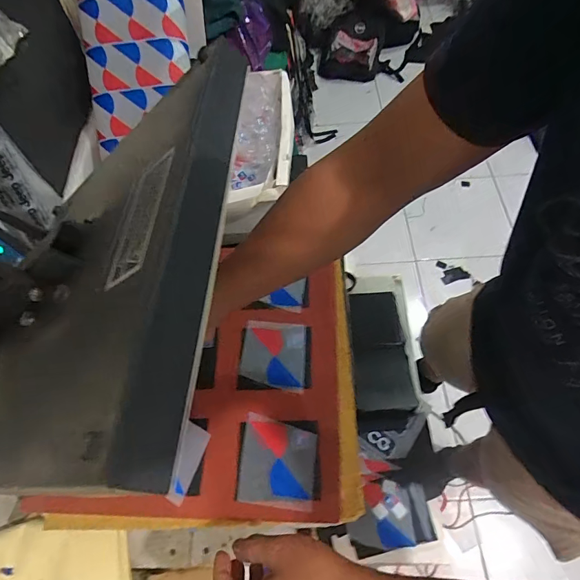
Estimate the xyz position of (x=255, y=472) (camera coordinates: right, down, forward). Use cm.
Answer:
(-4.2, 22.1, 47.5)

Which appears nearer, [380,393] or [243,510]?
[243,510]

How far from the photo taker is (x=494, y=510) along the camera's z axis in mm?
1073

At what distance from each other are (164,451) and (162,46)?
2.438ft

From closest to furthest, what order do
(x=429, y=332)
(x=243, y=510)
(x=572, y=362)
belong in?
1. (x=572, y=362)
2. (x=243, y=510)
3. (x=429, y=332)

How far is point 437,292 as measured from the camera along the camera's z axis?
1438 millimetres

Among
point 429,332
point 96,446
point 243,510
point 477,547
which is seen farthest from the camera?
point 477,547

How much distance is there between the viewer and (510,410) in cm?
48.2

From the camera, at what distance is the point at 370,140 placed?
1.153ft

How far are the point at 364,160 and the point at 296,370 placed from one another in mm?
291

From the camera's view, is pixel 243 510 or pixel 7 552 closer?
pixel 243 510

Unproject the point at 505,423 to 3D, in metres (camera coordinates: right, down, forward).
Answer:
(0.272, 0.169, 0.498)

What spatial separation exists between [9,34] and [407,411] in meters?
0.791

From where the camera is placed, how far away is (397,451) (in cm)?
60.9

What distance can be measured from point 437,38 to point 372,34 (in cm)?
44.4

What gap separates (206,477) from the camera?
18.87 inches

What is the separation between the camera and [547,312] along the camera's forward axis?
335mm

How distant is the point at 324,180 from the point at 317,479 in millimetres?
340

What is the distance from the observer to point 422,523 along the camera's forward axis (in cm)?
55.9

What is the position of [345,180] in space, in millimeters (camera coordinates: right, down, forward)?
(51, -102, 365)

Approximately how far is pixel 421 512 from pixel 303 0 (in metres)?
2.261

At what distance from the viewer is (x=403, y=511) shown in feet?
1.863

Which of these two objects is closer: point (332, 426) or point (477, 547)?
point (332, 426)
